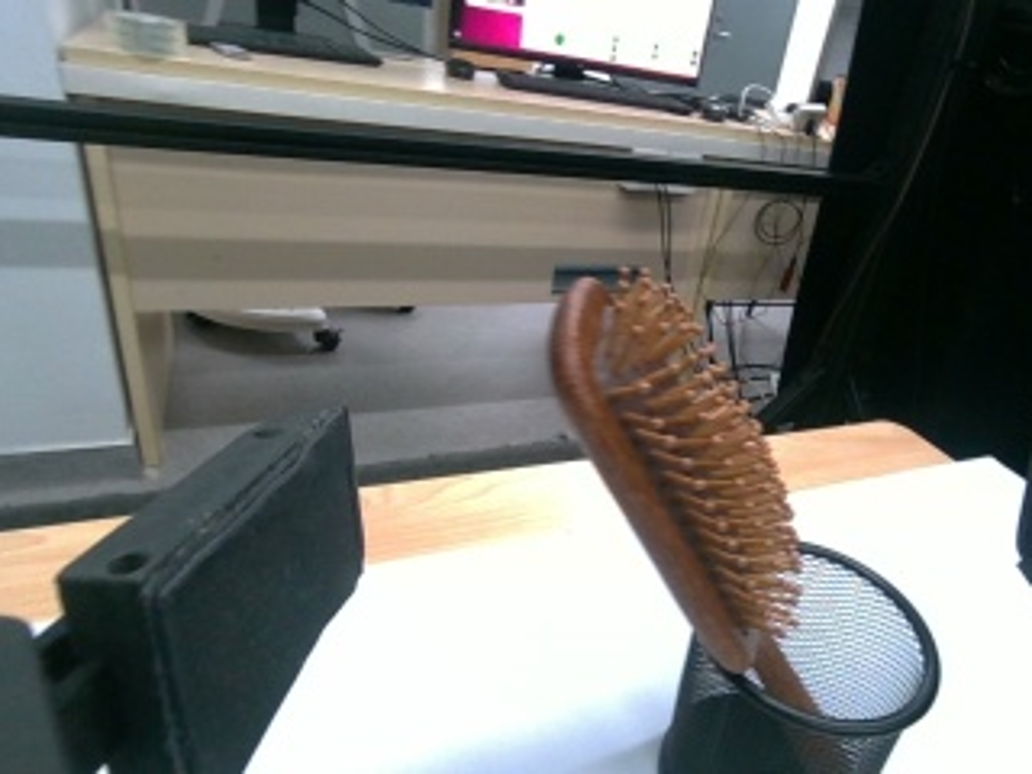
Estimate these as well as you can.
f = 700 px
| the hairbrush at pixel <669, 433> z-depth | 18.7 cm. |
| est. length of the hairbrush at pixel <669, 433> | 12.5 cm. |
